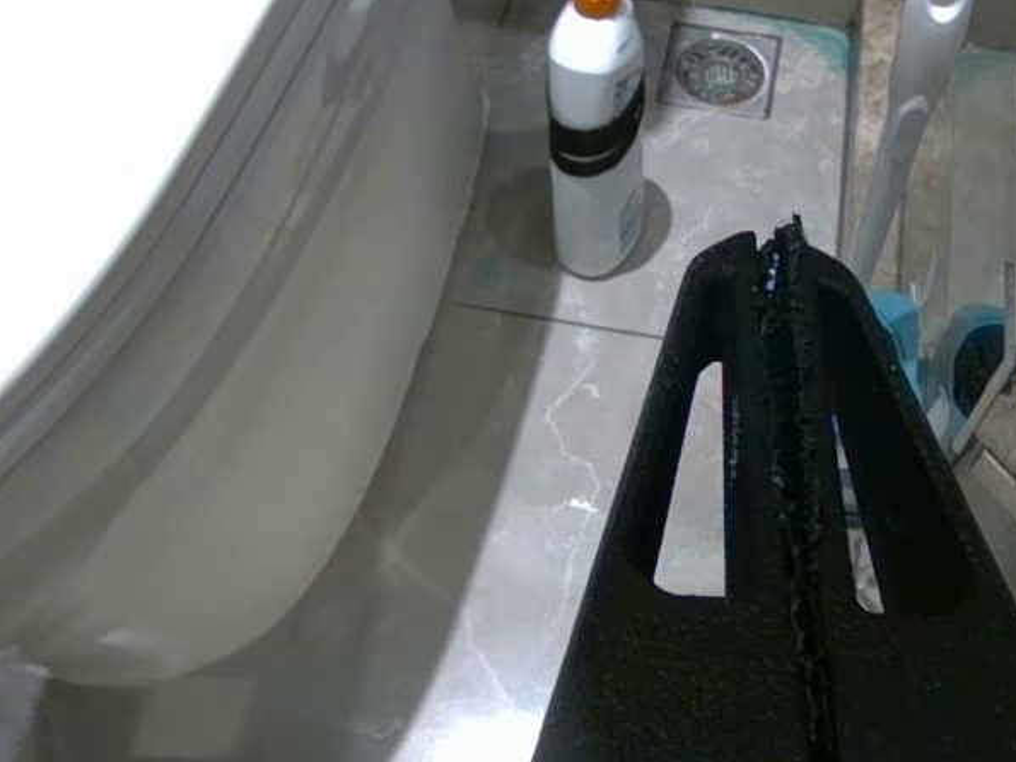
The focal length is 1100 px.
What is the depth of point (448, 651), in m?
0.681
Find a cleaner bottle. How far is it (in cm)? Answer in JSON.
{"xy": [596, 50], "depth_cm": 65.5}
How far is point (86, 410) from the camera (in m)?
0.348
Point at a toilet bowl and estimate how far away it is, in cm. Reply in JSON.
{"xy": [19, 98], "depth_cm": 35.8}
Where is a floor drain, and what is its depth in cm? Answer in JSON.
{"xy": [718, 76], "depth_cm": 92.5}
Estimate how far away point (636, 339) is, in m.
0.790
